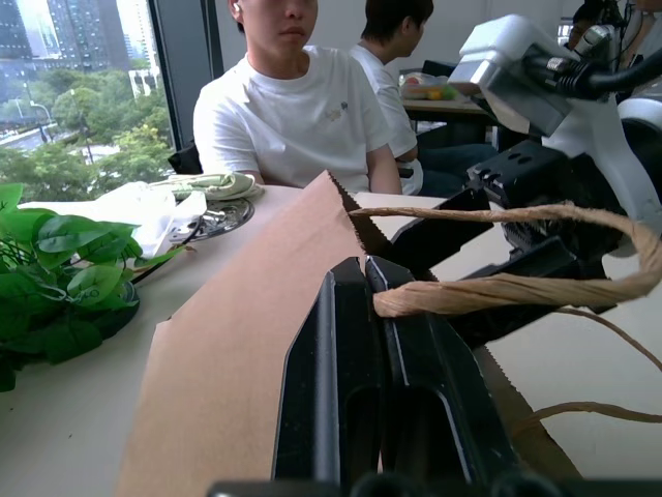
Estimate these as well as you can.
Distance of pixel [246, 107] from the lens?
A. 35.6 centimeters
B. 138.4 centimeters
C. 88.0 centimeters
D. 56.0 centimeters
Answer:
C.
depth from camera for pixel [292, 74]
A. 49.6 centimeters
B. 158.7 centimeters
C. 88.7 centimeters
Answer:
C.
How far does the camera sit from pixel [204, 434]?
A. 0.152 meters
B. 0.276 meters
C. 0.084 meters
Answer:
A.
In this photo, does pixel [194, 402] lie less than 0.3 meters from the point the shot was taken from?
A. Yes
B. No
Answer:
A.
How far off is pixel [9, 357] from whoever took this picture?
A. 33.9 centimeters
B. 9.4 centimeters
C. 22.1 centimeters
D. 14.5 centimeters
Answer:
A.
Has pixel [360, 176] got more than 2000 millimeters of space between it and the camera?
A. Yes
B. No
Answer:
B.
